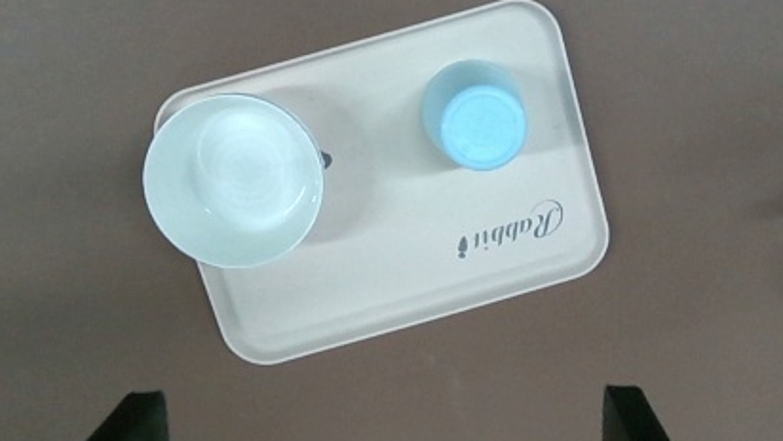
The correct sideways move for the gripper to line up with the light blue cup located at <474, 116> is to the right.
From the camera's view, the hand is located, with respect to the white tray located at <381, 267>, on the right.
